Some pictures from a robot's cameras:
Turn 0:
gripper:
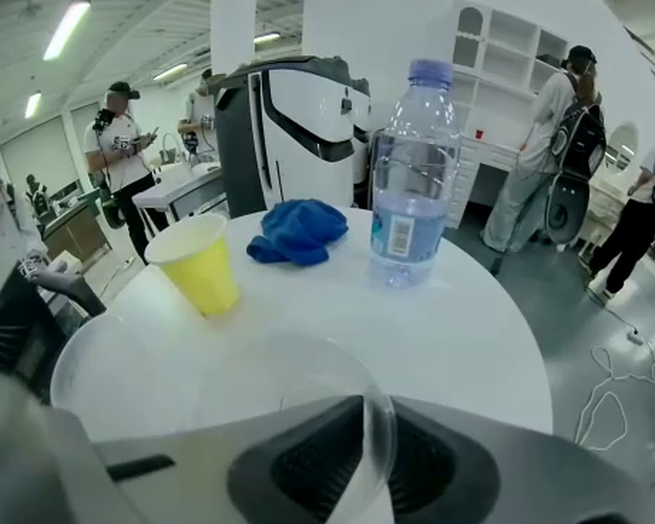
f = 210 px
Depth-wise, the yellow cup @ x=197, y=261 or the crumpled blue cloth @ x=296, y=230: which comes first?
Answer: yellow cup
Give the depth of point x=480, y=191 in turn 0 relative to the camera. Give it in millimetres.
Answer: 1808
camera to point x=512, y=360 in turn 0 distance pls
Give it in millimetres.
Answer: 124
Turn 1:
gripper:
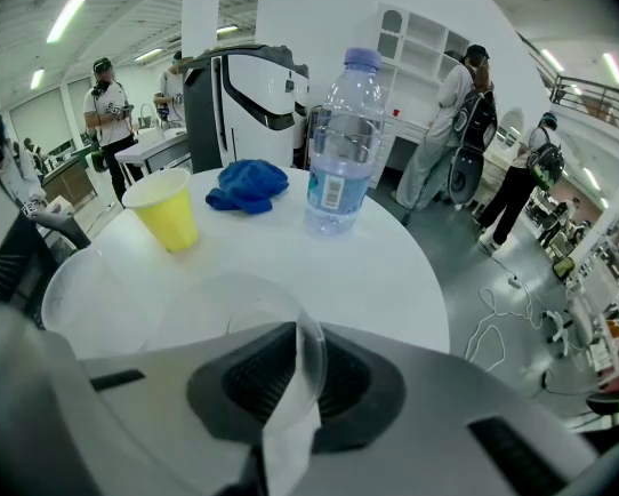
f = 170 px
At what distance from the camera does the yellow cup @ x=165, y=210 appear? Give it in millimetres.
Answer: 121
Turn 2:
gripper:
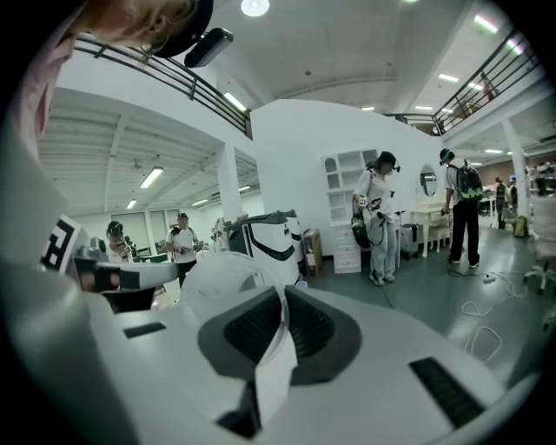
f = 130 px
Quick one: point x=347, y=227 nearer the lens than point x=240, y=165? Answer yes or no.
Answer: Yes.
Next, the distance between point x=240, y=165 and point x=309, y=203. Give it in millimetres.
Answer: 2313
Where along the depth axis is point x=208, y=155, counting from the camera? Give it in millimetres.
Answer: 2382
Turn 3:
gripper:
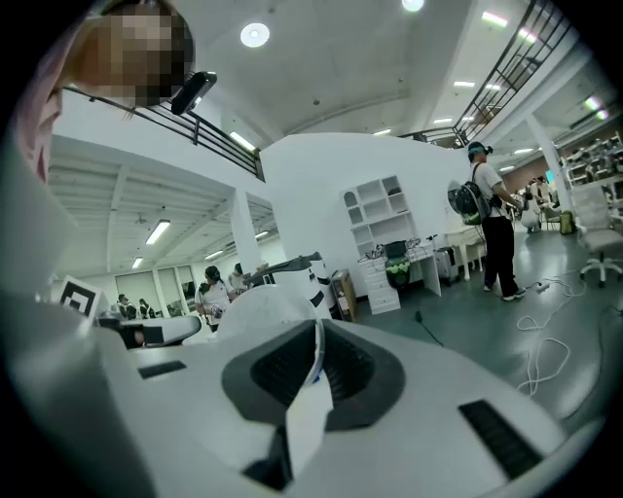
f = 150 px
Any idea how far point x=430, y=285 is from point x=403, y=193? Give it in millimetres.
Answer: 1462
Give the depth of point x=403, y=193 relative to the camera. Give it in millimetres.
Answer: 1987
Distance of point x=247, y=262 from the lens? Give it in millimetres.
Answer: 1851
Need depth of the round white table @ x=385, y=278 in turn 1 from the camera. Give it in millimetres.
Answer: 180
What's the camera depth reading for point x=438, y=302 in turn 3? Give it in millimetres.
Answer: 1447
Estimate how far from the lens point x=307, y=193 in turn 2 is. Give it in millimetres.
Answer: 2344
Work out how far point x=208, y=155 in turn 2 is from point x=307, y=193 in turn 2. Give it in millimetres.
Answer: 2244
